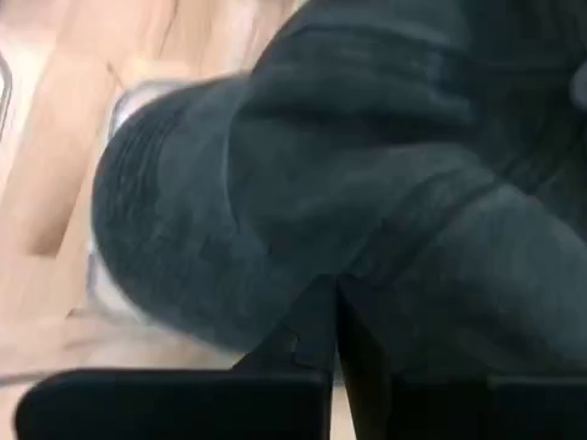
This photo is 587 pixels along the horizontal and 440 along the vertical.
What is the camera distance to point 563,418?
0.112 feet

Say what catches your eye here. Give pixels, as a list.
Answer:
- hat (389,183)

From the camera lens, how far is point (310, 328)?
0.072m

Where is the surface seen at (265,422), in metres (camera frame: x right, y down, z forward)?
(-0.002, 0.018, 0.035)

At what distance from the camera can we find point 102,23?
238 millimetres

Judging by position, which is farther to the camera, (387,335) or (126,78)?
(126,78)

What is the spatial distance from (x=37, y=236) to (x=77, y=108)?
0.076 m

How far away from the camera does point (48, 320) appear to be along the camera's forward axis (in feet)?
0.658

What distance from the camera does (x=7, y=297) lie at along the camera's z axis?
20.3 centimetres

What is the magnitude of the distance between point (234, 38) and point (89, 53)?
86 mm

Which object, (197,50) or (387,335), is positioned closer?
(387,335)

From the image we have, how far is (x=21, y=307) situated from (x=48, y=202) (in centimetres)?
5.7

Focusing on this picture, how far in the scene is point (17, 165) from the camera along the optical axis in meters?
0.218

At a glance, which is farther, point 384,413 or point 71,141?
point 71,141

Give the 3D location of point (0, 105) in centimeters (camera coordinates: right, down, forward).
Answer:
(-16.8, -6.6, 22.4)

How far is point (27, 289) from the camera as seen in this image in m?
0.204

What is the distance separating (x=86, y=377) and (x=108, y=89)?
231 millimetres

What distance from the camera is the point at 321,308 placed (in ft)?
0.265
